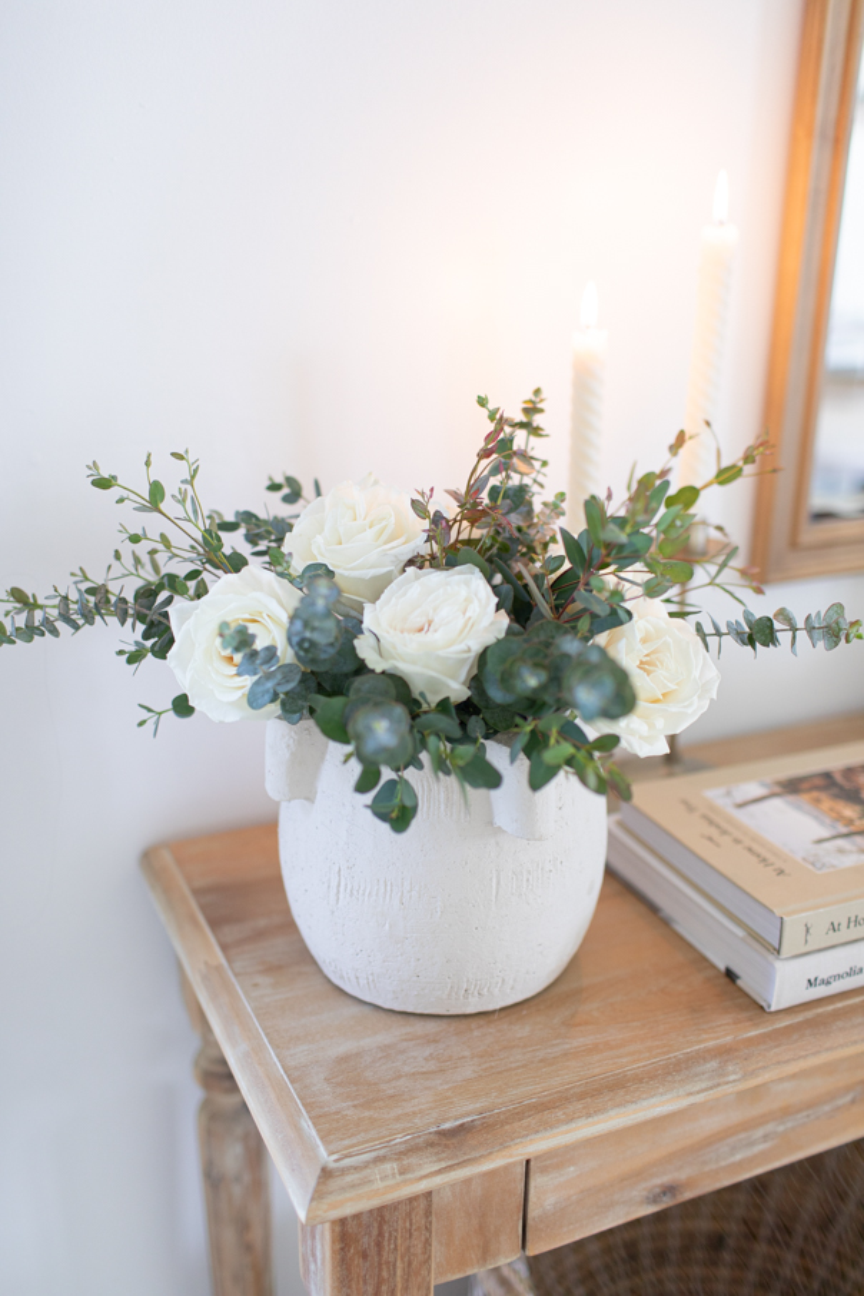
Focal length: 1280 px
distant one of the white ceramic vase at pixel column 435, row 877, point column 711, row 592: point column 711, row 592
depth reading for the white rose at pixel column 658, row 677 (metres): 0.666
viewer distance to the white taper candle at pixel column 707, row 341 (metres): 0.898
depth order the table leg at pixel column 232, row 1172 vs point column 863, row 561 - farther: point column 863, row 561
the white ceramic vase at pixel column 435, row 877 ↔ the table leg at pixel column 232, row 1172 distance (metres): 0.397
